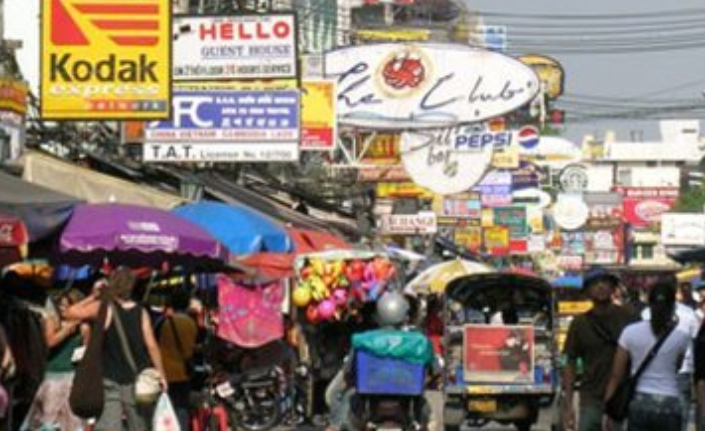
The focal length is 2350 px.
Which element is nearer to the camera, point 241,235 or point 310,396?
point 241,235

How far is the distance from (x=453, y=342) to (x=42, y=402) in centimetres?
1011

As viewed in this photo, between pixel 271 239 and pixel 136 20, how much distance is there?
2946 mm

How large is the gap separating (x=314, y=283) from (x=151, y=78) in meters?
4.57

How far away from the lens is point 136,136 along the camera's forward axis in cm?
3547

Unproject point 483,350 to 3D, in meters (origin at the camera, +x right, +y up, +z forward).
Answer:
(1.69, -1.75, 30.48)

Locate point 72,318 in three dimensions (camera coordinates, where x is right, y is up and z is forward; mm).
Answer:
(-2493, -919, 20919)

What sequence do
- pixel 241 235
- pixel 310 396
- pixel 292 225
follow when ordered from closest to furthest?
pixel 241 235 < pixel 310 396 < pixel 292 225

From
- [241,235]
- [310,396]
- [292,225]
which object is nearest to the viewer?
[241,235]

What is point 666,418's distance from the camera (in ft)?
46.7

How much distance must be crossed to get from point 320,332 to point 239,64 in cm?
444

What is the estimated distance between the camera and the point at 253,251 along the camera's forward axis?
26.4m

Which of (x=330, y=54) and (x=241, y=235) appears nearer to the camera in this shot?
(x=241, y=235)

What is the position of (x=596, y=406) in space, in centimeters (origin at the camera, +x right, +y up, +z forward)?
(165, -129, 1591)

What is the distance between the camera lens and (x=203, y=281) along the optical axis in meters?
32.1

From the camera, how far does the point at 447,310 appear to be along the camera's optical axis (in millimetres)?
33798

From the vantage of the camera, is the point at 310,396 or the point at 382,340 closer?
the point at 382,340

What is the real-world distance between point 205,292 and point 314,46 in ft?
119

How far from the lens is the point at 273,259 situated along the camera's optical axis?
92.6ft

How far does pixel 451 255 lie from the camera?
73.1 m

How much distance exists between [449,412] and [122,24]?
6.83 meters

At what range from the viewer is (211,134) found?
33.6 m

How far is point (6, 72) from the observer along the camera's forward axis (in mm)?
30538
